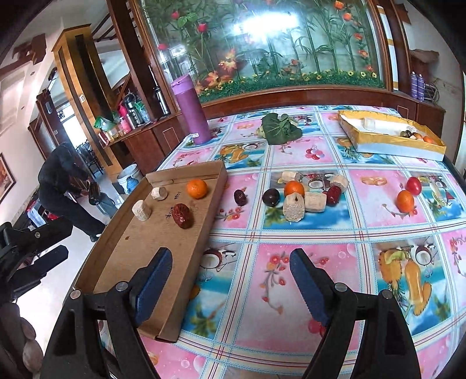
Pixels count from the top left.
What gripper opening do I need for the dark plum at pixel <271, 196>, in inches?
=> ~1.1 inches.
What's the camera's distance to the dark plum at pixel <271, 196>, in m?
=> ~0.253 metres.
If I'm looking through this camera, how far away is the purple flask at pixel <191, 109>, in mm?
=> ~465 millimetres.
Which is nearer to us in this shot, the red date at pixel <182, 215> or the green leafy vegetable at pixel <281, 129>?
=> The red date.
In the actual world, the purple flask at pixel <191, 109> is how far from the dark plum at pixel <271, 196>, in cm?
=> ~37.8 centimetres.
